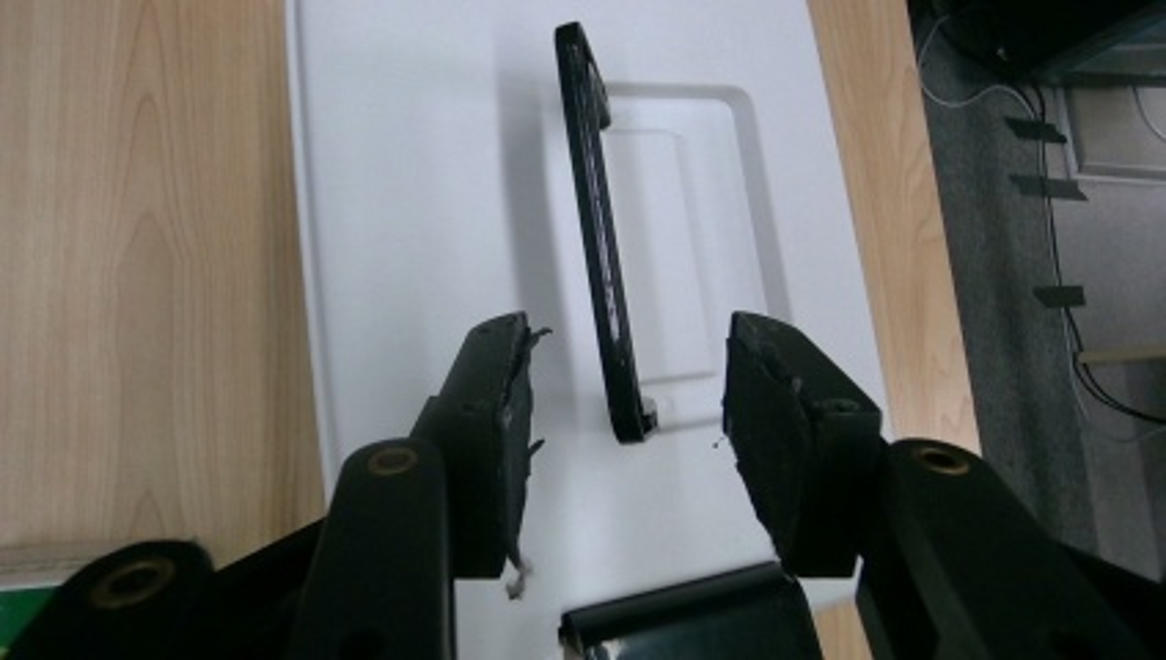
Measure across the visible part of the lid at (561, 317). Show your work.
Physical span ≈ 17.7 cm
Edges: (310, 339), (864, 292)
Span in pixels = √((864 - 310)² + (339 - 292)²) = 556 px
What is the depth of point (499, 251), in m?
0.174
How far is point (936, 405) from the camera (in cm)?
38.4
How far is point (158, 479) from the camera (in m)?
0.264
